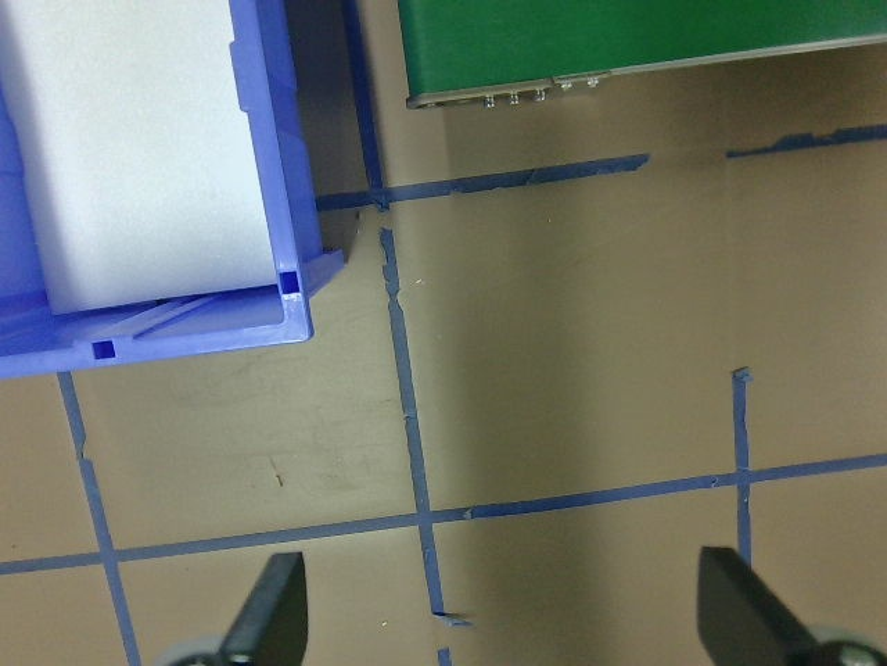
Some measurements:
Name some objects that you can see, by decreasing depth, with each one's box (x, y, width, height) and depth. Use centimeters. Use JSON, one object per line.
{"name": "green circuit board", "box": [399, 0, 488, 105], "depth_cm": 34.7}
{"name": "blue plastic bin", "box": [0, 0, 342, 377], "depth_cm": 34.1}

